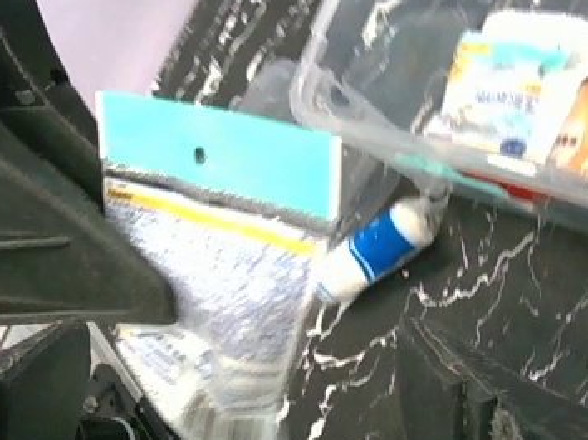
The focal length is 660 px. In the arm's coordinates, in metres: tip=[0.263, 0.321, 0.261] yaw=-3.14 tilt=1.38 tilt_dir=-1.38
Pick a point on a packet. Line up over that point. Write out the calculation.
Packet: pixel (218, 266)
Going straight down, the gripper lands at: (282, 341)
Gap right in the image ≈ -0.011 m
Gap up in the image ≈ 0.019 m
Image right, in the arm's axes = (cos(yaw), sin(yaw)) = (cos(-3.14), sin(-3.14)) = (-1.000, -0.002)
Image up, in the arm's axes = (-sin(yaw), cos(yaw)) = (0.002, -1.000)
Move = gap right × image right + gap up × image up = -0.011 × (-1.000, -0.002) + 0.019 × (0.002, -1.000) = (0.011, -0.019) m
Target = tip + move = (0.263, 0.321) + (0.011, -0.019) = (0.274, 0.302) m
Length of the move = √(0.011² + (-0.019)²) = 0.022 m
Already lined up (within 0.02 m)? 0.022 ≥ 0.02, so no
